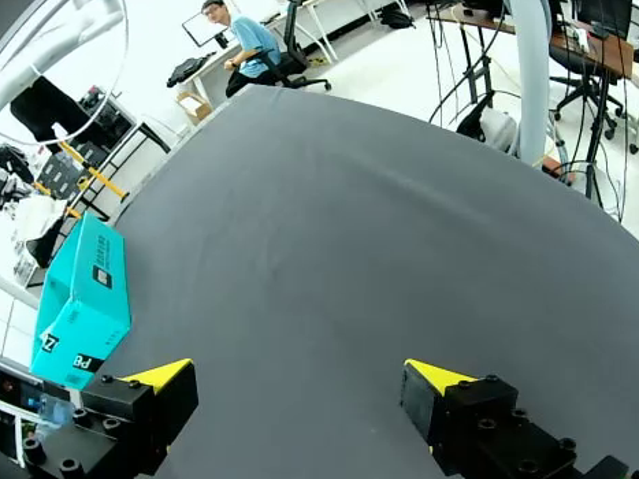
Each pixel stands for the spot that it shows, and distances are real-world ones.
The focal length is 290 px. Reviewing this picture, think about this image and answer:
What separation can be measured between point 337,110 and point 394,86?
1.721 metres

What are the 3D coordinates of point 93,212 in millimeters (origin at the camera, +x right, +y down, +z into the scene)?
(-2671, -365, 2667)

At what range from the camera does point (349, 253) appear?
37.4cm

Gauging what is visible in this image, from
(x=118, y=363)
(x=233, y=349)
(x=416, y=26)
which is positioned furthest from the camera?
(x=416, y=26)

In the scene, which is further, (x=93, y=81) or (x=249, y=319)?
(x=93, y=81)

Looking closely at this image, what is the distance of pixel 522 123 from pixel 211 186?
895mm

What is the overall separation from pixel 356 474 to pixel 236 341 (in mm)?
238

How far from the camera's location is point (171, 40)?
7.194ft

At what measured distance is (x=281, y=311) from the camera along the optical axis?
36.8 cm

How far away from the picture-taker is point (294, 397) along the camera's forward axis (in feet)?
0.962

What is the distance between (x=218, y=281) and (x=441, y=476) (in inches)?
16.51

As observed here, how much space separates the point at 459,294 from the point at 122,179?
3.532 metres

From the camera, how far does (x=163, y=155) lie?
9.496ft

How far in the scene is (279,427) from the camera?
0.910 ft

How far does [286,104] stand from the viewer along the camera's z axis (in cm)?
72.0

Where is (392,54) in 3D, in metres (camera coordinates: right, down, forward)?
(0.727, -1.801, 2.327)

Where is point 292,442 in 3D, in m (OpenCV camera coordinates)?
(-0.027, 0.224, 0.262)

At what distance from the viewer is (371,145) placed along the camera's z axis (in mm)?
475

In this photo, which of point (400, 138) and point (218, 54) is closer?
point (400, 138)

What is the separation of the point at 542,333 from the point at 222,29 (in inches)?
134.51

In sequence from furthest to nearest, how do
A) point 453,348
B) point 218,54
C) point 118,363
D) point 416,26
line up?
point 416,26 > point 218,54 > point 118,363 > point 453,348

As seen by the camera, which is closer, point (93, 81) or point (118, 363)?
point (118, 363)

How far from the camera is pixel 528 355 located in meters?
0.214
